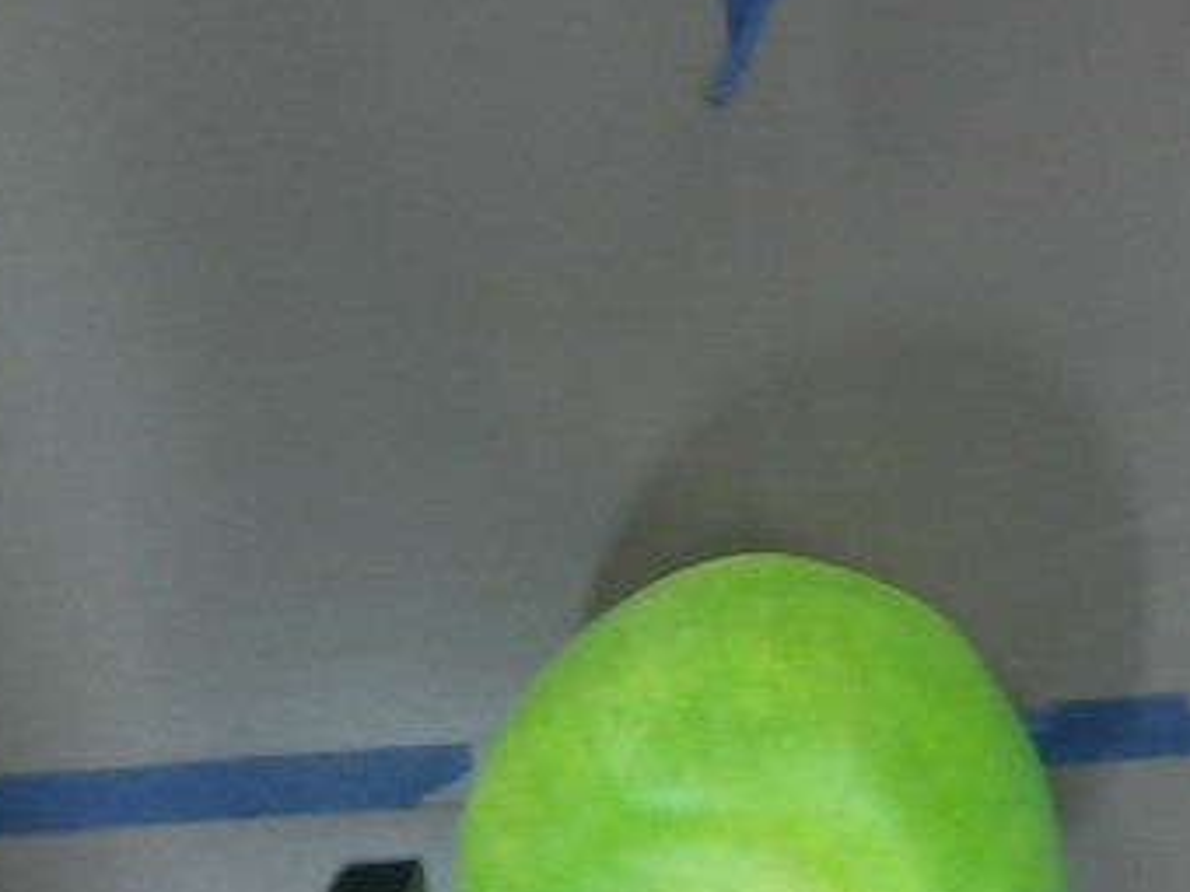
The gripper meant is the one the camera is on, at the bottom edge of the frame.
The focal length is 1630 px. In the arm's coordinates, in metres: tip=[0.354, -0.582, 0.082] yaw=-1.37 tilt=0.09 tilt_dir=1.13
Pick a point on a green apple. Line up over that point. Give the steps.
Green apple: at (761, 862)
Where the gripper would land: (915, 808)
Gap right in the image: about -0.017 m
Gap up in the image: about -0.005 m
Image right, in the arm's axes = (cos(yaw), sin(yaw)) = (cos(-1.37), sin(-1.37)) = (0.199, -0.980)
Image up, in the arm's axes = (-sin(yaw), cos(yaw)) = (0.980, 0.199)
Move = gap right * image right + gap up * image up = -0.017 * (0.199, -0.980) + (-0.005) * (0.980, 0.199) = (-0.008, 0.016) m
Target = tip + move = (0.354, -0.582) + (-0.008, 0.016) = (0.346, -0.566) m
Length of the move = sqrt((-0.008)^2 + 0.016^2) = 0.018 m
Lined up before moving (within 0.02 m)? 0.018 < 0.02, so yes
